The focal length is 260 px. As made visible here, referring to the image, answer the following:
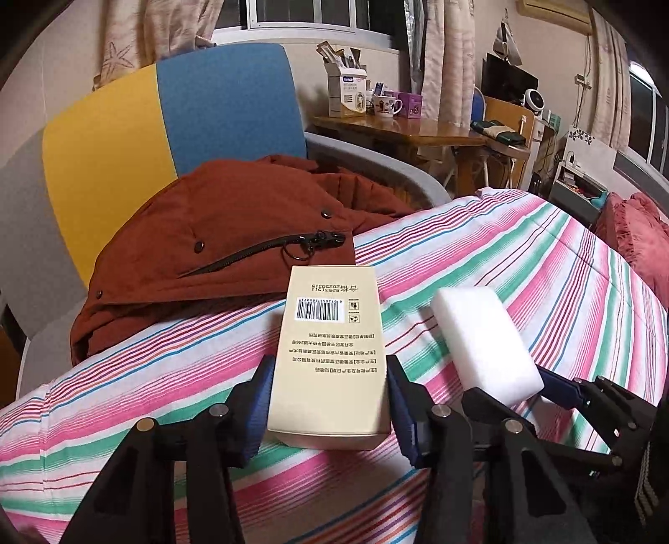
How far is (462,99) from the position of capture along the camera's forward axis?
93.7 centimetres

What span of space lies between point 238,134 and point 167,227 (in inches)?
19.59

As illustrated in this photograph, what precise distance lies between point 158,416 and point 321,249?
6.88 inches

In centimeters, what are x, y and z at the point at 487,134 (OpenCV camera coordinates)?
(87.4, -86.7, 102.0)

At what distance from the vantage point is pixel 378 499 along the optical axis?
101 millimetres

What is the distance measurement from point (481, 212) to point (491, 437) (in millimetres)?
326

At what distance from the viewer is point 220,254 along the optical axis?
0.625ft

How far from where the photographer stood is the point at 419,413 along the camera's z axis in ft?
0.244

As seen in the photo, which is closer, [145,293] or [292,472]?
[292,472]

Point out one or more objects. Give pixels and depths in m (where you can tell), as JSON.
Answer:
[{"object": "foam block", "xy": [485, 339], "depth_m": 0.143}, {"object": "wooden table", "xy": [398, 130], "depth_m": 0.621}, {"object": "striped bedspread", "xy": [522, 271], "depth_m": 0.218}, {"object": "red cushion", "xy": [636, 234]}, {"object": "beige carton box", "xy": [330, 355], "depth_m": 0.111}, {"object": "rust-brown jacket", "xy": [221, 251], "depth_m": 0.191}]

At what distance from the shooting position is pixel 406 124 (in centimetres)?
73.2

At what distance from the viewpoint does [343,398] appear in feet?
0.325

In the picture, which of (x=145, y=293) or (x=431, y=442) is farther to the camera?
(x=145, y=293)

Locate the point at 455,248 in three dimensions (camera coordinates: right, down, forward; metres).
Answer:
(0.134, -0.046, 0.244)

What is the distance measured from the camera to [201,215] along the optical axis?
201mm

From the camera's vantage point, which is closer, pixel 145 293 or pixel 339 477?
pixel 339 477

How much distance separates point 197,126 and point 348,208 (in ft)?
1.586

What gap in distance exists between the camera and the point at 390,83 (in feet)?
3.060
